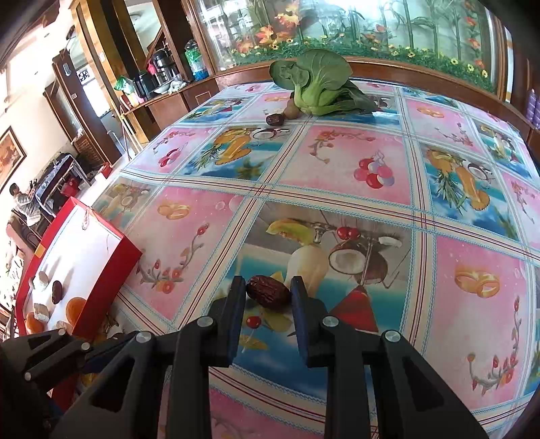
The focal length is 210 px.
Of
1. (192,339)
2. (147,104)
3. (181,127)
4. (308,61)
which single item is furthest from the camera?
(147,104)

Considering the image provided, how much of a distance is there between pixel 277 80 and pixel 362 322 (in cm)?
33.1

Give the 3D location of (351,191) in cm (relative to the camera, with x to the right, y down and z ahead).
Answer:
(7.1, -3.1, 16.4)

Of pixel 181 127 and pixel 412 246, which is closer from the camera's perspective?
pixel 412 246

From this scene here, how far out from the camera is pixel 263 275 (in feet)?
0.419

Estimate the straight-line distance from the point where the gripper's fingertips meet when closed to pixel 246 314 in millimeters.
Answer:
24

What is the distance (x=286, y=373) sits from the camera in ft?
0.314

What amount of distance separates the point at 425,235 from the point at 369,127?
0.557 feet

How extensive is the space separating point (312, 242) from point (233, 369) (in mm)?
99

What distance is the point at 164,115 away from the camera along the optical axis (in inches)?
49.45

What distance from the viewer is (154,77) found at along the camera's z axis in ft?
3.635

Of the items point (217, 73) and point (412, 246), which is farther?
point (217, 73)

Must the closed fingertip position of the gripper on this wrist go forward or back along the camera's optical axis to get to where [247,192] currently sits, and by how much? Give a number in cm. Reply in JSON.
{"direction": "forward", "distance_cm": 6.2}

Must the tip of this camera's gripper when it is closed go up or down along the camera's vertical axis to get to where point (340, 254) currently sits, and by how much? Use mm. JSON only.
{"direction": "up", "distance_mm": 19}

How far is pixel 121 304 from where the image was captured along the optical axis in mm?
146

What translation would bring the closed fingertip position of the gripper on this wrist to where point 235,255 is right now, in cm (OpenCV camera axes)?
(-2.5, -1.6, 2.4)

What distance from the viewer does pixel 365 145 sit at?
201mm

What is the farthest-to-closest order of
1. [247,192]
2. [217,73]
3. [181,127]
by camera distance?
[217,73] → [181,127] → [247,192]

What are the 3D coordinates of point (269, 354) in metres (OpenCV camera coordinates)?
(0.001, 0.073, 0.105)

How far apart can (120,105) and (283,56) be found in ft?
4.961

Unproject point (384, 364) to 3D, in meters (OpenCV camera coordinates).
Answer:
(0.042, 0.048, 0.054)

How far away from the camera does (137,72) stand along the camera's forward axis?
1238mm

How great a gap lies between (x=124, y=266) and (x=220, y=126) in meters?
0.266

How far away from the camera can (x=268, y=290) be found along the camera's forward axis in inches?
4.69

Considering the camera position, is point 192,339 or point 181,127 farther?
point 181,127

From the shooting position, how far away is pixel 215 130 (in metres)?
0.309
